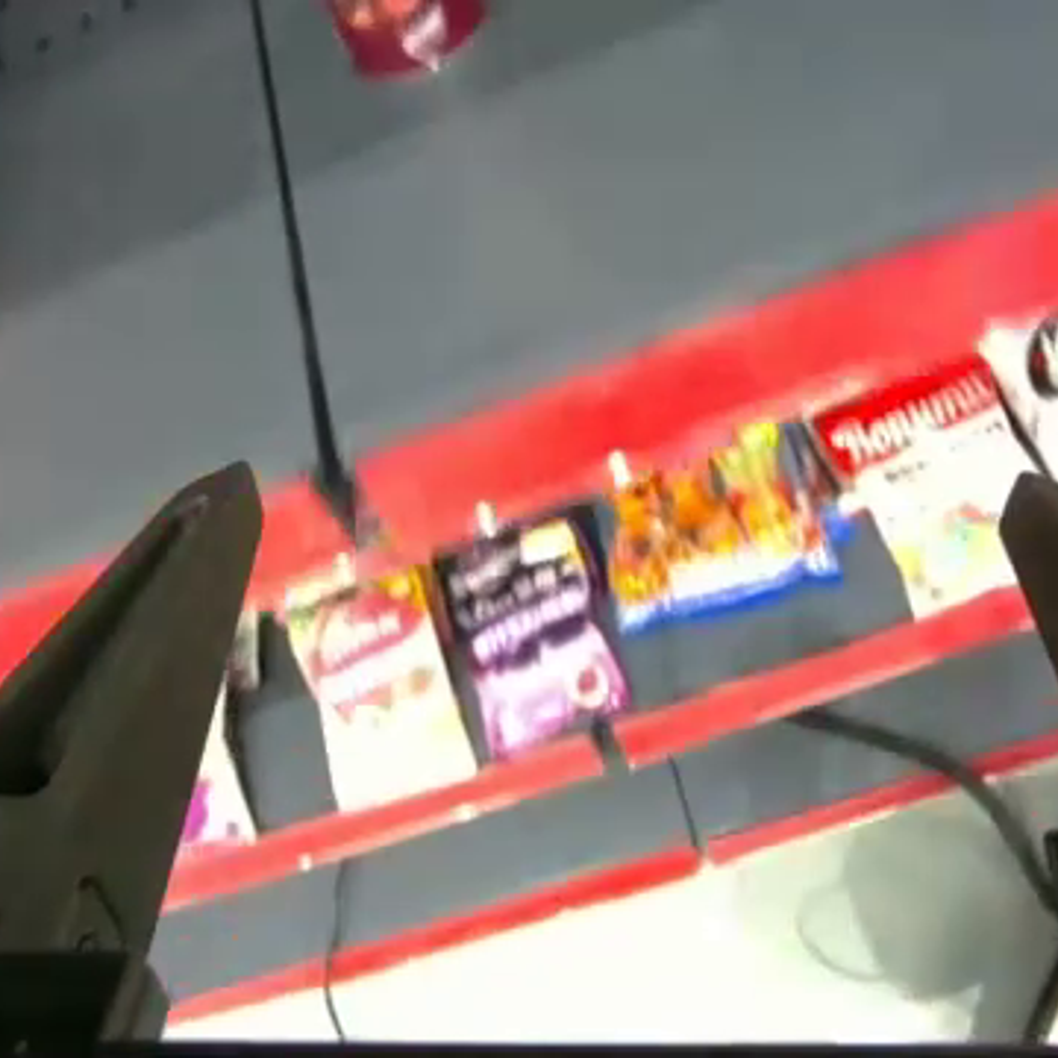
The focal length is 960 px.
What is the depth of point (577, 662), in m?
0.696
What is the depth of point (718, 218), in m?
0.328
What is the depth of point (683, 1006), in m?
1.053
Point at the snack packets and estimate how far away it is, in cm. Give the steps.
Location: (506, 636)
Edge pixels: (469, 656), (593, 617)
Size in pixels = sqrt((593 - 469)^2 + (656 - 617)^2) = 130 px
True size ≈ 9.8 cm
Distance from the camera = focal length * true size / size in pixels = 960 * 9.8 / 130 = 72.4 cm
